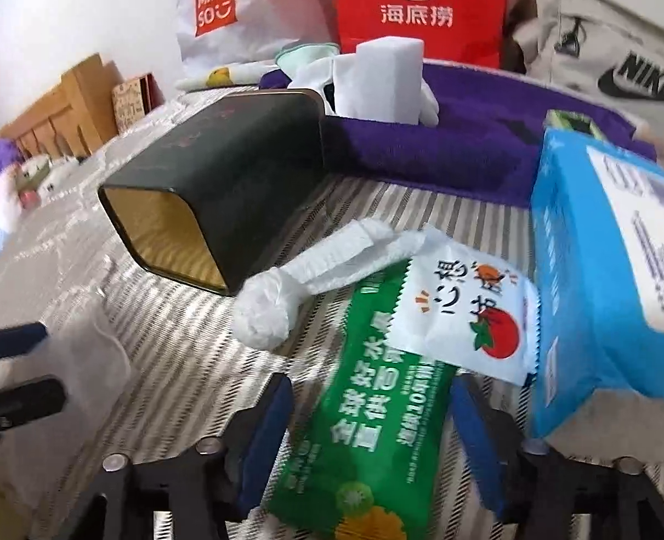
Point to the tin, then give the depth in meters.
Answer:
(212, 195), 0.131 meters

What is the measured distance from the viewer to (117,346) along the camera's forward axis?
0.493 feet

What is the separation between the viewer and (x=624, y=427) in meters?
0.06

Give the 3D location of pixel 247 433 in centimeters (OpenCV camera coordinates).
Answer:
(-2.4, 4.3, 8.1)

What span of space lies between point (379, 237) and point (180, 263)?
0.10 metres

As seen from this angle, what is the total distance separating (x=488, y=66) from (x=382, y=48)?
285mm

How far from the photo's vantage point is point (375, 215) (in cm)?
19.3

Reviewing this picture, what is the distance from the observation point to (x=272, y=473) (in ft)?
0.34

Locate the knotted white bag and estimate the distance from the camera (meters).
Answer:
(278,310), 0.134 meters

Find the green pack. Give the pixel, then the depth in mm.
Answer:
(376, 426), 105 mm

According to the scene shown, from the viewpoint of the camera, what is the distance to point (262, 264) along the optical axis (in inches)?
6.91

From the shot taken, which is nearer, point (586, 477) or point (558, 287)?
point (586, 477)

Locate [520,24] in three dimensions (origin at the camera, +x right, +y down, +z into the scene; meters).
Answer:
(0.241, -0.347, 0.318)

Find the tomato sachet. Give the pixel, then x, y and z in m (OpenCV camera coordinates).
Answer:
[467, 315], at (0.053, 0.018, 0.124)

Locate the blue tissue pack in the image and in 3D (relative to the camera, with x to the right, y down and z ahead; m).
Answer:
[634, 271], at (0.091, -0.001, 0.072)

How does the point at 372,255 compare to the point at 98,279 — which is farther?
the point at 98,279

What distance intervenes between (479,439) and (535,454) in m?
0.02

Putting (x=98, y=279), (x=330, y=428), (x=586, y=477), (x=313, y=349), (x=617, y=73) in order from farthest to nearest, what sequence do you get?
(x=617, y=73) > (x=98, y=279) > (x=313, y=349) > (x=330, y=428) > (x=586, y=477)

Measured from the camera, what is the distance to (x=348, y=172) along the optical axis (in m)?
0.22

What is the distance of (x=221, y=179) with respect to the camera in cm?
13.4

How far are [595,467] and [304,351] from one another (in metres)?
0.11

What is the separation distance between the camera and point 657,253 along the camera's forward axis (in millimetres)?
75
